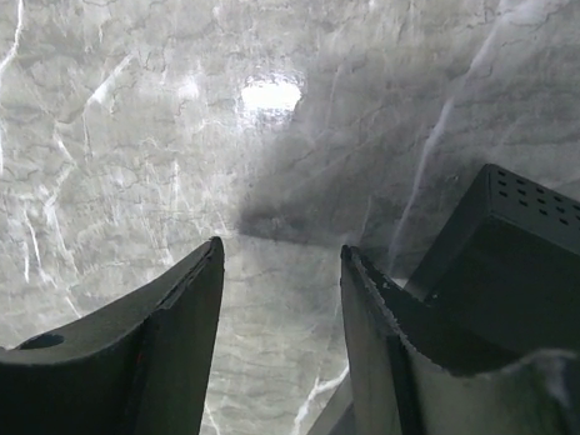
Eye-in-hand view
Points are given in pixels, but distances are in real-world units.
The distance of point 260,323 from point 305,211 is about 5.5 cm.
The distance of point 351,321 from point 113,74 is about 9.9 cm.
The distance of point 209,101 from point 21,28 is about 6.3 cm.
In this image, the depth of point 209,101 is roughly 13.8 cm.
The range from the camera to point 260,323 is 18.2 cm.
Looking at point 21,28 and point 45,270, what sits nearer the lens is point 21,28.
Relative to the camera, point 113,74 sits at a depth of 14.4 cm.
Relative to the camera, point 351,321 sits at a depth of 13.1 cm.
